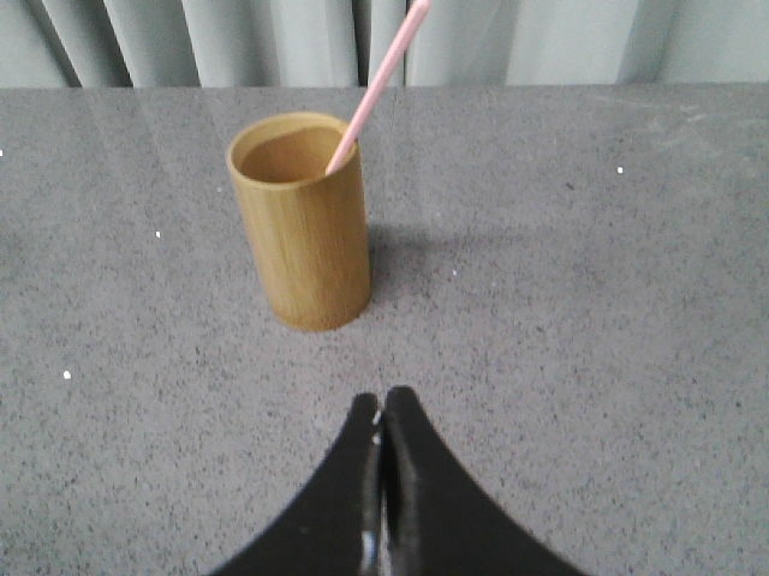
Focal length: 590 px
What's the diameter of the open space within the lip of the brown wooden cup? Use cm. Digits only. 7.6
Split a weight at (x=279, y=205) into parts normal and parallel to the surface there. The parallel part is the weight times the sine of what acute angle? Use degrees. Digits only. 89
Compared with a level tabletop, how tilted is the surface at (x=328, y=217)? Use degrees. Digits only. 89
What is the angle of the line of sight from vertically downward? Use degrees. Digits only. 44
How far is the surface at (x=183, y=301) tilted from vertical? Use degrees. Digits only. 90
